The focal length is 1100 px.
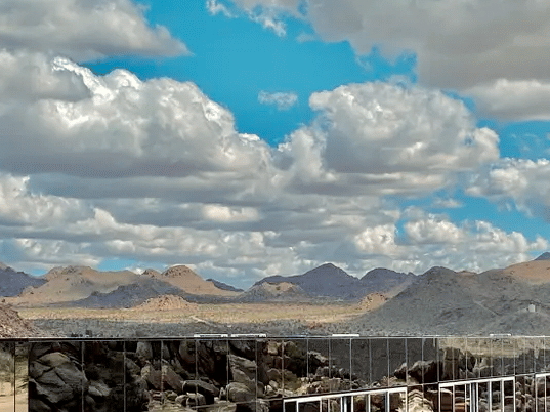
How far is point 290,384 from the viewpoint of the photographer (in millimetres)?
21111

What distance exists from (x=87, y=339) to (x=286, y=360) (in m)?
6.65

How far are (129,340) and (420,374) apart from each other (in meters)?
12.6

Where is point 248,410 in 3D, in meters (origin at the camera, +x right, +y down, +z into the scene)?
(-0.48, 3.68, 19.53)

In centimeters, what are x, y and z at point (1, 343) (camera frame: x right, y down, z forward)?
(-362, 182, 1437)

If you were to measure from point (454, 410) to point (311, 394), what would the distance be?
8364 mm

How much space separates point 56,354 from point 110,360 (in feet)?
3.79

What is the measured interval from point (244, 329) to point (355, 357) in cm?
4468

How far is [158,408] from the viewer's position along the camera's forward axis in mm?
16851

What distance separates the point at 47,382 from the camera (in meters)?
14.6

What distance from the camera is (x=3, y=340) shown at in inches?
559

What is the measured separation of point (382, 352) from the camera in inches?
984

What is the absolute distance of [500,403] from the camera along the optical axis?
32.4 metres

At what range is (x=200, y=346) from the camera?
1810cm

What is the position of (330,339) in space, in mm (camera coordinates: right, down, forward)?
(1157, 2800, 22795)

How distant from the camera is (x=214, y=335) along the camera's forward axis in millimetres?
18447

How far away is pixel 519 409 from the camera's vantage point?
3391cm
